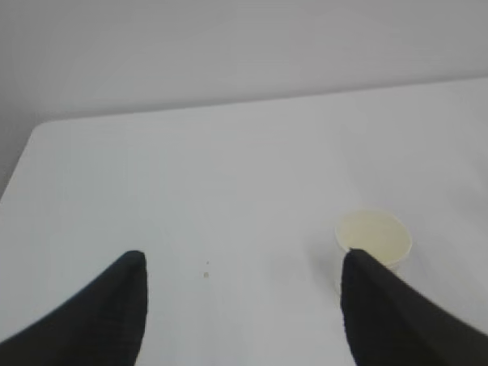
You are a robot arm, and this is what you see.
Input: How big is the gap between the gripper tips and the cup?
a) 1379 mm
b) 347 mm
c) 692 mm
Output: b
